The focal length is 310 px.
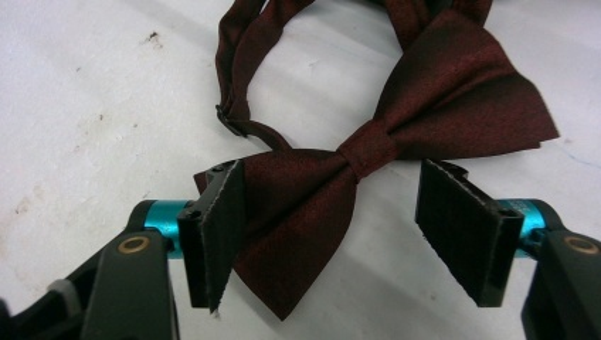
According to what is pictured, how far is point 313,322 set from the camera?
0.10 metres

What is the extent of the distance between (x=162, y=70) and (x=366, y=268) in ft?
0.43

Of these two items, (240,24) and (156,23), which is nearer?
(240,24)

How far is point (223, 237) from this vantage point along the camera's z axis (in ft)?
0.24

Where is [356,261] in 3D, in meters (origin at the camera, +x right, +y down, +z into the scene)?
(0.020, 0.032, 0.107)

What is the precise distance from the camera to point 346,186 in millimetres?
95

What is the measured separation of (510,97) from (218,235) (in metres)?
0.10

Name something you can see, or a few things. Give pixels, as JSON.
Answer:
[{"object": "plain bow tie", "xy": [396, 142]}]

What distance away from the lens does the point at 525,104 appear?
100 millimetres

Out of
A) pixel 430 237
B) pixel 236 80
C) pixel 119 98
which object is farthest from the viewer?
pixel 119 98

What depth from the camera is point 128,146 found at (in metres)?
0.14

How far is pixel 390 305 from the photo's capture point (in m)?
0.10

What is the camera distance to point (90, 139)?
0.477 feet

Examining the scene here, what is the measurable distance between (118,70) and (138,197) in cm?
7.2

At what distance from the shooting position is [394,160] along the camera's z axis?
0.12 m

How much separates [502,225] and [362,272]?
0.179 feet

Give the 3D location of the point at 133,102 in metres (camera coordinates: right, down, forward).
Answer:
(-0.080, -0.032, 0.148)

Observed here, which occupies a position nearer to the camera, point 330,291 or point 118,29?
point 330,291
